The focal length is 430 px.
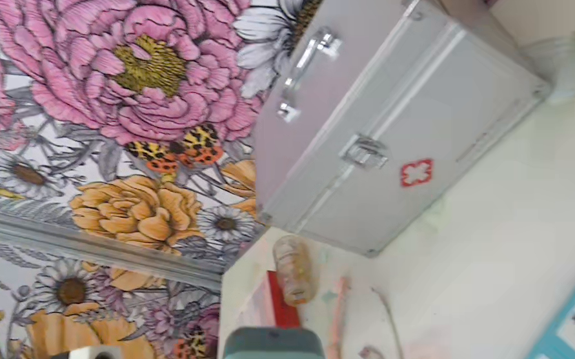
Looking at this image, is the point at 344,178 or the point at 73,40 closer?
the point at 344,178

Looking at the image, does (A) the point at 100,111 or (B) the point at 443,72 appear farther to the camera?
(A) the point at 100,111

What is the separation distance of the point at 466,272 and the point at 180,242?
0.64 m

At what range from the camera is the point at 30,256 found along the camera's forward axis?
0.84 m

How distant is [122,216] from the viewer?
0.84 meters

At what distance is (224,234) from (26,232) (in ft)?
1.30

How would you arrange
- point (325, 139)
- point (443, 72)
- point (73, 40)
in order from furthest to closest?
point (73, 40), point (325, 139), point (443, 72)

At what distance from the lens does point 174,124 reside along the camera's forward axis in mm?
669

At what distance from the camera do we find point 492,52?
36.3cm

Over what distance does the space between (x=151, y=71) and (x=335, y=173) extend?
0.30m

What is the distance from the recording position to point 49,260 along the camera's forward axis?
85.7 centimetres

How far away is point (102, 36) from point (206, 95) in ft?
0.49

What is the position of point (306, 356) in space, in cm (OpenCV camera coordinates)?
(0.4, 4.0, 10.1)

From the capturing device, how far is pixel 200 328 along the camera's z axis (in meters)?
0.94

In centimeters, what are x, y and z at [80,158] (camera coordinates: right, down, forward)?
(-34.8, -3.1, 72.1)

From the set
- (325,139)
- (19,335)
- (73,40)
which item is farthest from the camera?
(19,335)

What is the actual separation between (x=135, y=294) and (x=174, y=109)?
450 millimetres

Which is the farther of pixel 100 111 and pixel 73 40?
pixel 100 111

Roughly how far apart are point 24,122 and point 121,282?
384 mm

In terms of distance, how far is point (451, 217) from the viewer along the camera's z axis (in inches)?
17.82

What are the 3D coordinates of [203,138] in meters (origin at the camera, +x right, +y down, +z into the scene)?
(-0.136, -0.057, 0.695)

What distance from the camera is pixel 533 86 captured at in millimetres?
391

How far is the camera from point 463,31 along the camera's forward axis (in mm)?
347
